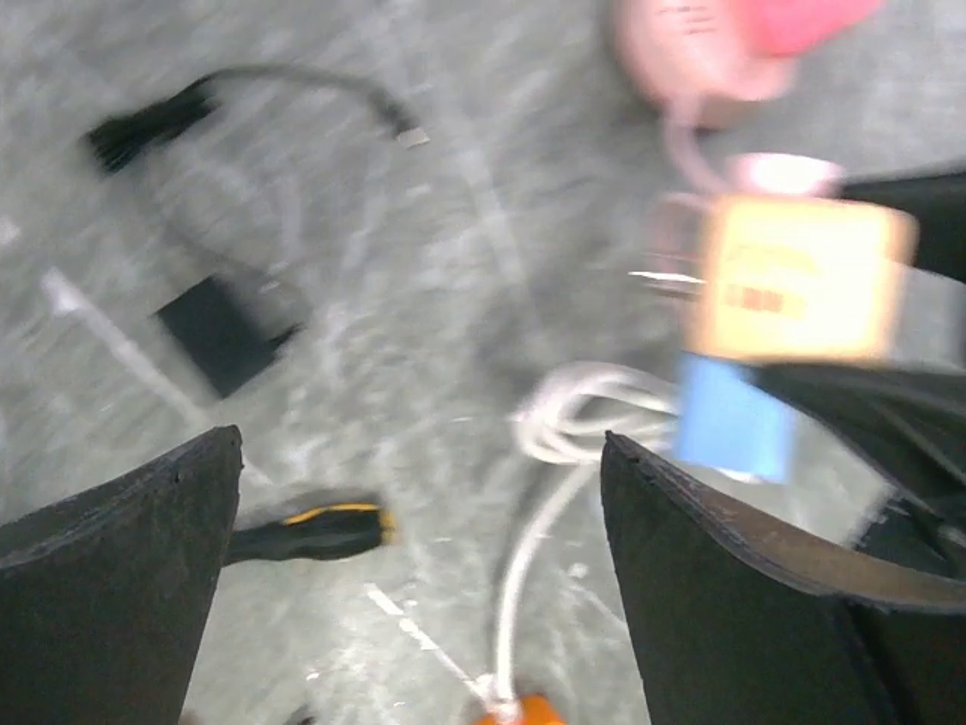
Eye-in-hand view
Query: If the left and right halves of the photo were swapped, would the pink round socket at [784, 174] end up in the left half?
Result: yes
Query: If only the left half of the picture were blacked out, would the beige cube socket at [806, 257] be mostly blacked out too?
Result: no
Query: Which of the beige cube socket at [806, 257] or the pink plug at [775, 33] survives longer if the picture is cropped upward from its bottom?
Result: the pink plug
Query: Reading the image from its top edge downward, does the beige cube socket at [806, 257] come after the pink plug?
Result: yes
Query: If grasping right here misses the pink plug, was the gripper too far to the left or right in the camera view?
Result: left
